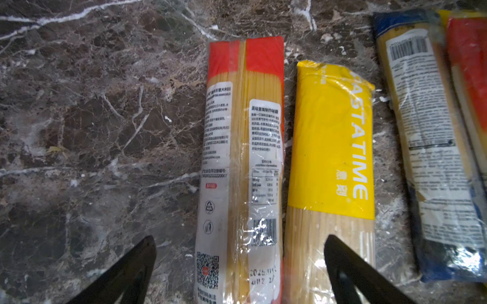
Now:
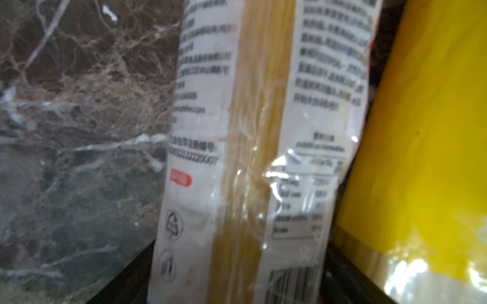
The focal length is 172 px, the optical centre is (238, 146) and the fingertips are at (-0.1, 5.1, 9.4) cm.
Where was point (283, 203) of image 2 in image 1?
[254, 189]
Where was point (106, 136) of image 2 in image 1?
[166, 177]
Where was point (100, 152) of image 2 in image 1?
[162, 186]
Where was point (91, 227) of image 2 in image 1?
[156, 231]
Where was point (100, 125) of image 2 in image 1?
[162, 172]
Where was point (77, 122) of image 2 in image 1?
[150, 172]
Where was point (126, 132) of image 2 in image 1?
[177, 173]
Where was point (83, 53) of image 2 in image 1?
[154, 137]
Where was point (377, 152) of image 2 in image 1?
[294, 166]
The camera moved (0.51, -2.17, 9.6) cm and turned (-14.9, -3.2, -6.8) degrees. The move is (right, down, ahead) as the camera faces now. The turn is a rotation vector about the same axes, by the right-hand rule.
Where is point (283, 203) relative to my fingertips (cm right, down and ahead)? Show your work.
Same point in image 1: (254, 189)
Lens distortion: small
With the camera's turn undone = (254, 189) rotated by (14.9, 3.2, 6.8) degrees = (261, 146)
Shift in y = 146 - 203 = -57 px
Pixels from centre = 146 - 146 = 0 px
Depth = (focal length × move down - pixels from centre × move ahead) / shift = (172 × (-2.17) - 0 × 9.6) / (-57) = (-373.24 - 0) / (-57) = -373.24 / (-57) = 6.5 cm
Right of the camera ≈ 1.7 cm
Down from the camera ≈ 2.0 cm
Offset = (right, down, depth) - fingertips = (1.7, 2.0, 6.5) - (-0.1, 5.1, 9.4) = (1.8, -3.1, -2.9) cm
If I closed now, would that point be between the fingertips? no
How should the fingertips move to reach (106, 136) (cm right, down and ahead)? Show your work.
Same point in image 1: (166, 177)
Lens distortion: small
With the camera's turn undone = (166, 177) rotated by (14.9, 3.2, 6.8) degrees = (177, 124)
Shift in x = 177 - 106 = 71 px
Pixels from centre = 177 - 238 = -61 px
Depth = (focal length × move right - pixels from centre × move ahead) / shift = (172 × 0.51 - (-61) × 9.6) / 71 = (87.72 - (-585.6)) / 71 = 673.32 / 71 = 9.5 cm
Right of the camera = (x - centre x) × depth / focal length = (106 - 238) × 9.5 / 172 = -7.3 cm
Down from the camera = (y - centre y) × depth / focal length = (136 - 146) × 9.5 / 172 = -0.6 cm
Offset = (right, down, depth) - fingertips = (-7.3, -0.6, 9.5) - (-0.1, 5.1, 9.4) = (-7.2, -5.7, 0.1) cm
If I closed now, would that point be between the fingertips? no
